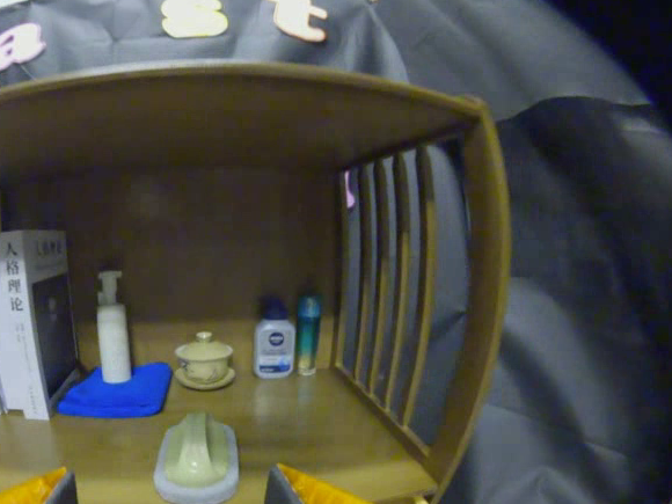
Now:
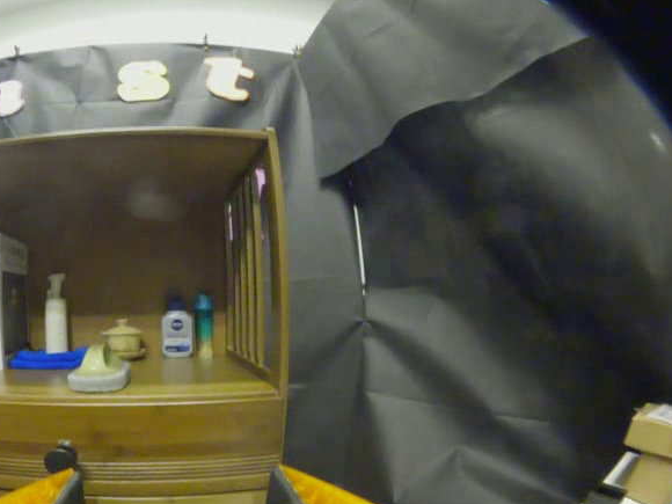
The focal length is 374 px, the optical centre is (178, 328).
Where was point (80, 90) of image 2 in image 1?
[114, 28]
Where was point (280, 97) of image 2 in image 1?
[362, 42]
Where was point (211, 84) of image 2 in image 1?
[278, 20]
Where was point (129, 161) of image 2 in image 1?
[232, 115]
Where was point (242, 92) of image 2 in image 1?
[317, 31]
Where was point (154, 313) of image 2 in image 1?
[244, 320]
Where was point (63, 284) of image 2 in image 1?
[119, 285]
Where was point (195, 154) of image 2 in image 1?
[347, 113]
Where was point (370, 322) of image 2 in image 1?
hidden
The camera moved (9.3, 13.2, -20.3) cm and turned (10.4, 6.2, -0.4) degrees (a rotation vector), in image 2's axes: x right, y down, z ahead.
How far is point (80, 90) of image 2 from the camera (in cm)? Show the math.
In image 1: (114, 28)
Lens distortion: too large to triangulate
Depth ≈ 106.2 cm
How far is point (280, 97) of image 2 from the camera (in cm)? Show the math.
In image 1: (362, 42)
Lens distortion: too large to triangulate
Depth ≈ 106.6 cm
